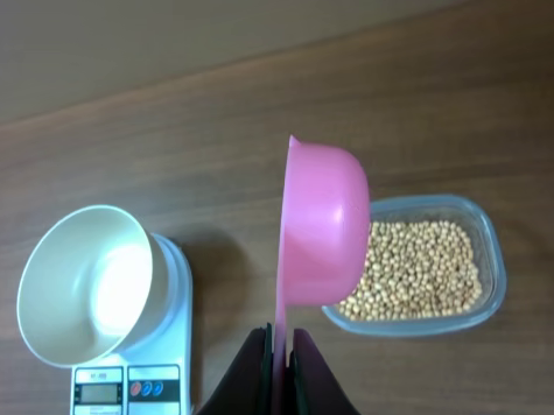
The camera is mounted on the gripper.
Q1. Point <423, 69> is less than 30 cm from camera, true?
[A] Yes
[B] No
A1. [B]

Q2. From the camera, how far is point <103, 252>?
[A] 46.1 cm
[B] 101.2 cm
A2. [A]

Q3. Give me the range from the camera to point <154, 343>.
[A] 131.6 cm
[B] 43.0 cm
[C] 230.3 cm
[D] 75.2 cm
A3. [B]

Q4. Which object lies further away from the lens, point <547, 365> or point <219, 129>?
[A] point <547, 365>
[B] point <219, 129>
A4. [B]

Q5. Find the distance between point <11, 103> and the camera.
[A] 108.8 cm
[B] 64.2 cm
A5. [B]

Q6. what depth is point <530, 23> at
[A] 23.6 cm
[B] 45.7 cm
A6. [B]

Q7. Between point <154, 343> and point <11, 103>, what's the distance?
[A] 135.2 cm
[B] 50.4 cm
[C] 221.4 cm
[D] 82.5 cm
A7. [B]

